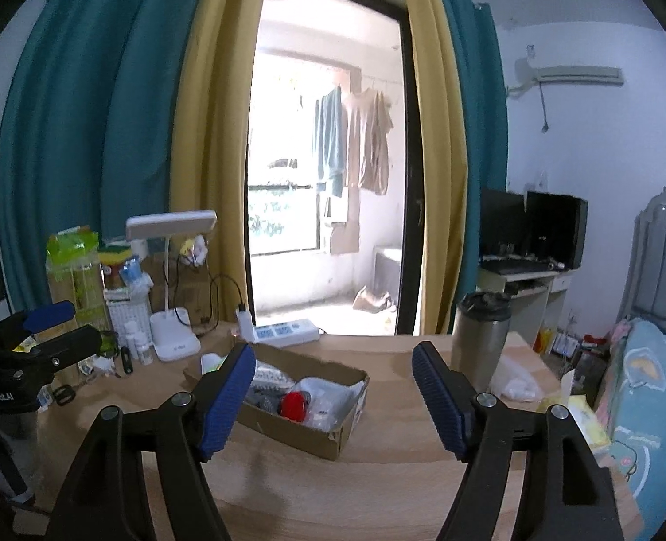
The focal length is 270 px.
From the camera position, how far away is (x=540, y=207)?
1.380 meters

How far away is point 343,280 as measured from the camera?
2.790 m

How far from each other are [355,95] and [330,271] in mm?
1649

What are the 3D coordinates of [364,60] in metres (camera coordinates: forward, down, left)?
(1.544, -1.524, -0.228)

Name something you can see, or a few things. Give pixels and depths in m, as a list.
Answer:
- steel tumbler [481,341]: 0.333 m
- red pompom [293,405]: 0.299 m
- box [293,434]: 0.284 m

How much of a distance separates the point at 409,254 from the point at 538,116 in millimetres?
1628

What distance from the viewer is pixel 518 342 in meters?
0.515

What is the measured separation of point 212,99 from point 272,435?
800 millimetres

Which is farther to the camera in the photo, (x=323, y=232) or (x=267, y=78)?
(x=323, y=232)

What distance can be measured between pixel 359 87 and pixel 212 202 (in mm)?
1569

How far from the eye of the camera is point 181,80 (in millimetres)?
554

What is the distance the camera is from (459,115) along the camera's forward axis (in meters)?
0.895

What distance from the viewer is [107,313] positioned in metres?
0.439

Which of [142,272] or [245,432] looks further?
[142,272]

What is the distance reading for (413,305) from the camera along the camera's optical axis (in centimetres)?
141.8

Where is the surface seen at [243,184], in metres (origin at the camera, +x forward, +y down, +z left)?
(0.671, -0.226, 0.236)

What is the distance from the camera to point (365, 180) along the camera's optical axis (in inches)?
69.86

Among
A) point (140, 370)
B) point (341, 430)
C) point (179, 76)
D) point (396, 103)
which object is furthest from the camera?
point (396, 103)
